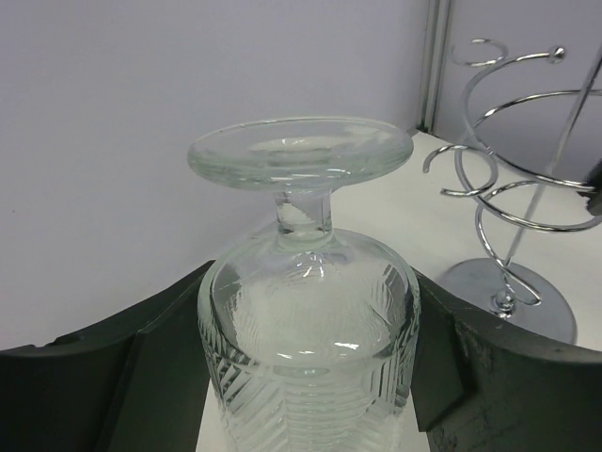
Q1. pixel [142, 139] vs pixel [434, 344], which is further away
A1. pixel [142, 139]

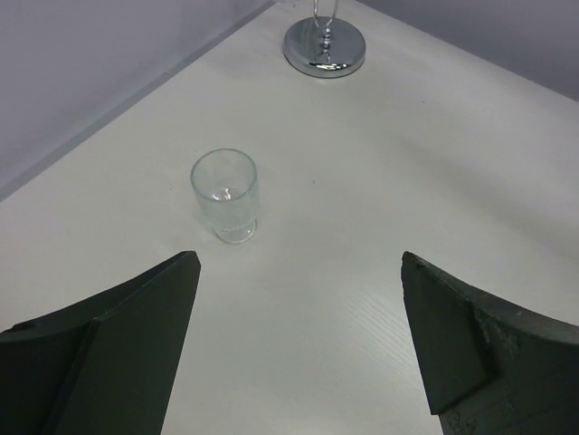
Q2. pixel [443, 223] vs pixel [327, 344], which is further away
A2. pixel [443, 223]

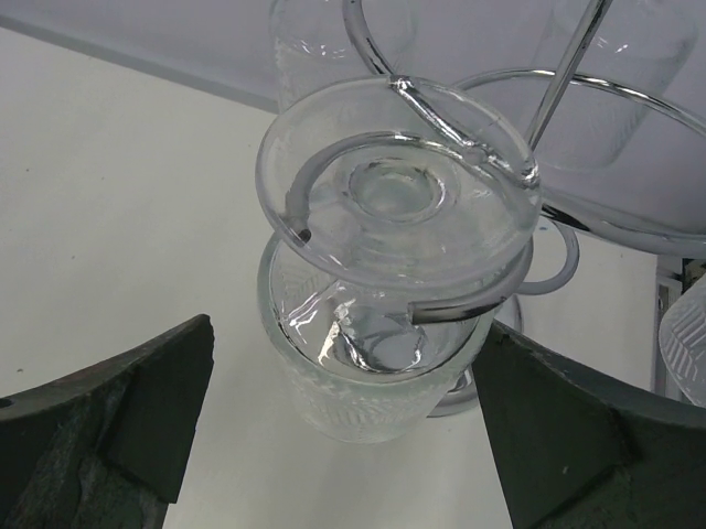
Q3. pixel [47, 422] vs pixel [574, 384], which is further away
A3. pixel [574, 384]

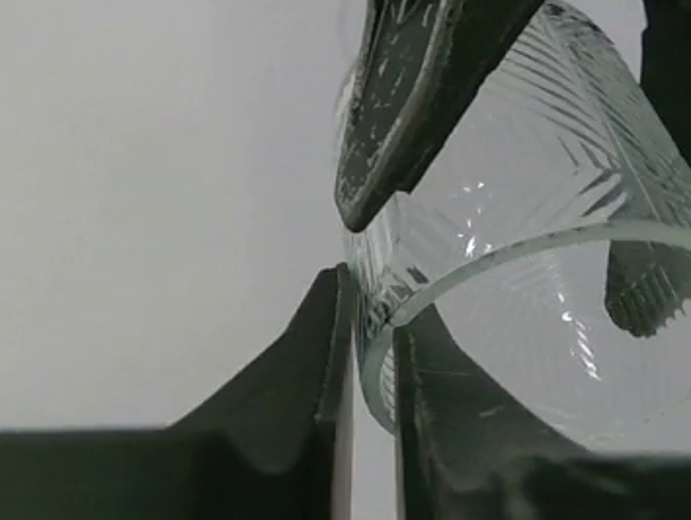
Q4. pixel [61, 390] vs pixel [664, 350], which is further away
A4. pixel [61, 390]

